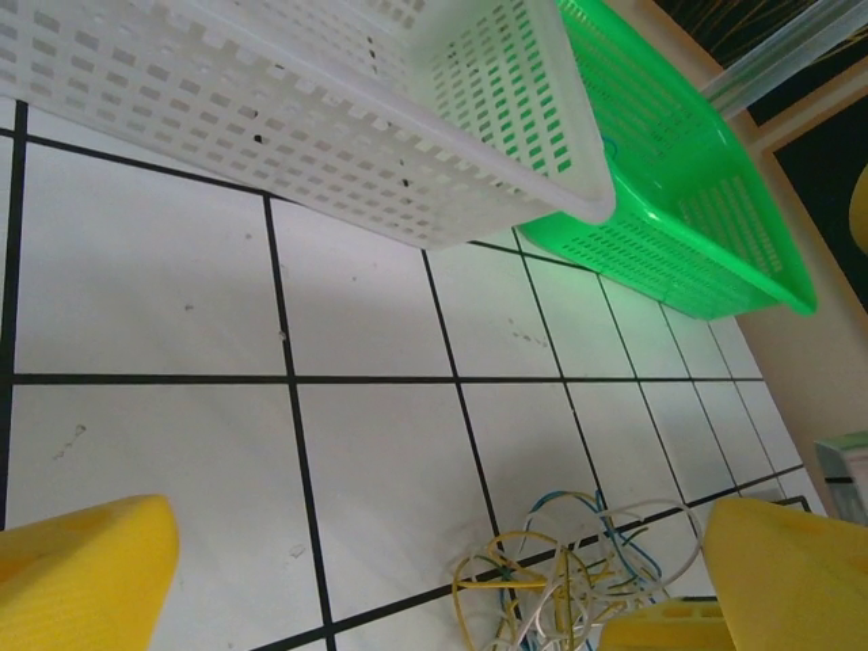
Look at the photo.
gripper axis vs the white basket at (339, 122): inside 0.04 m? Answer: No
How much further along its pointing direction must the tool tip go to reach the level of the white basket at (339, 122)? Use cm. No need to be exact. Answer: 15
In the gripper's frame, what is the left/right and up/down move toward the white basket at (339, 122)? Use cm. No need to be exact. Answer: 4 left and 5 up
